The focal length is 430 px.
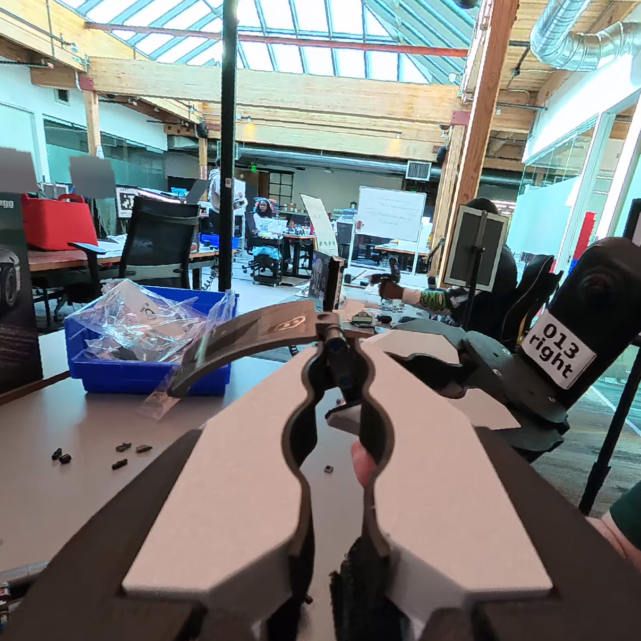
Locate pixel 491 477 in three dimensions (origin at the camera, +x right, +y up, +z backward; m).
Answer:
(0.033, -0.031, -0.076)

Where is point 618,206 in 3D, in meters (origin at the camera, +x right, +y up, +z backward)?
(2.552, 0.913, -3.744)

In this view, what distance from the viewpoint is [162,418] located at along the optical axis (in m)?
0.54

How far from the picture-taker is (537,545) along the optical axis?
62mm

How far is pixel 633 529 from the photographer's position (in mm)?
329

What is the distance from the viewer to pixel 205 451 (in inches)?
3.39

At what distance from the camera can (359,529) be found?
361 mm

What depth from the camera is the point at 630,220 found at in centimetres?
99.0

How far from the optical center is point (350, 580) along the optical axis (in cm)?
26.4

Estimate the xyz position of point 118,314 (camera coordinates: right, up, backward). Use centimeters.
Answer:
(-29.0, -0.2, -64.3)

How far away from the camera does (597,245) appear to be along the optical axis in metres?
0.22

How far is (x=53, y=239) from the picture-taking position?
254.6 centimetres
